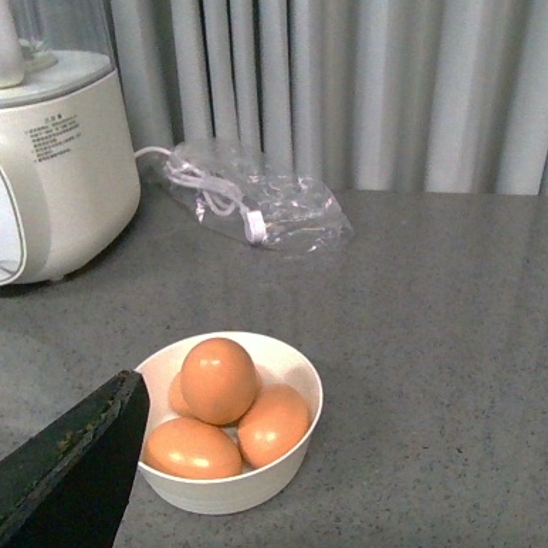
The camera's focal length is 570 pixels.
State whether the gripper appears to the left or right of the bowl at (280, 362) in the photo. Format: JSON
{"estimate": "right"}

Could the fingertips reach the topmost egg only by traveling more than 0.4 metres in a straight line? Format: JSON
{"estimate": false}

